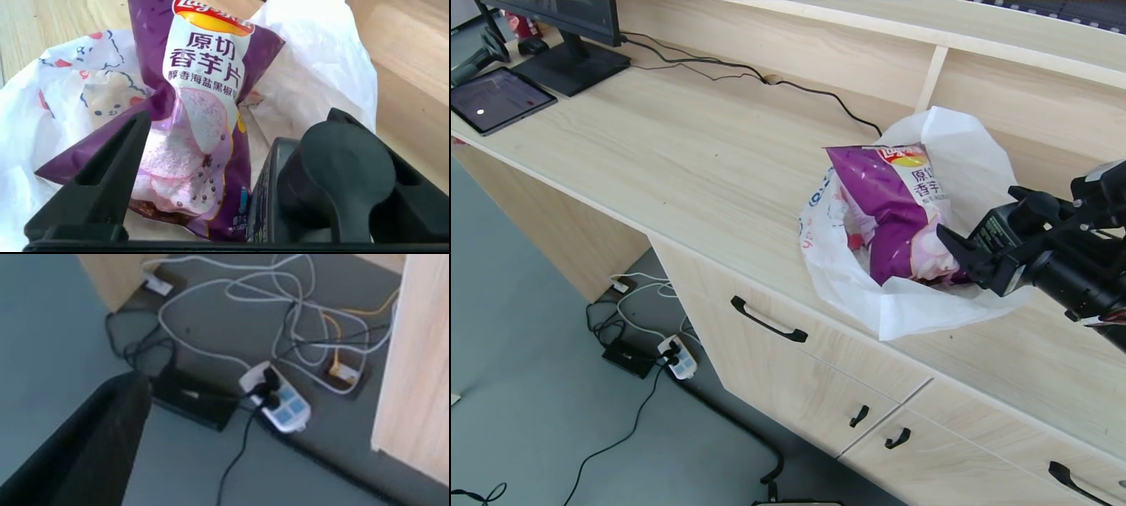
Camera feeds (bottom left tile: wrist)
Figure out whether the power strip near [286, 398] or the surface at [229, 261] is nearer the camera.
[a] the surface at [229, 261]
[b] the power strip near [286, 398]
[b]
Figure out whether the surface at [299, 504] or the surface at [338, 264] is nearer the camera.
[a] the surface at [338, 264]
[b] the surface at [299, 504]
[b]
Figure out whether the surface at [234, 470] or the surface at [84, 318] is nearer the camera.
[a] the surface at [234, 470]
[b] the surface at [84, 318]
[a]
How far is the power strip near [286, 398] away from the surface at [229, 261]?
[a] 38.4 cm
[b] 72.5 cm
[a]
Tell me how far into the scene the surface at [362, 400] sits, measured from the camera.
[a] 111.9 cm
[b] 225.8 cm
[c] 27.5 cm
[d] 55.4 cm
[a]
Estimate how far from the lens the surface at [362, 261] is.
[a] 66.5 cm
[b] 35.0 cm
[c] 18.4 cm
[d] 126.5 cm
[d]
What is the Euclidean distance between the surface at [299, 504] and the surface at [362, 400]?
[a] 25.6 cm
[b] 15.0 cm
[a]
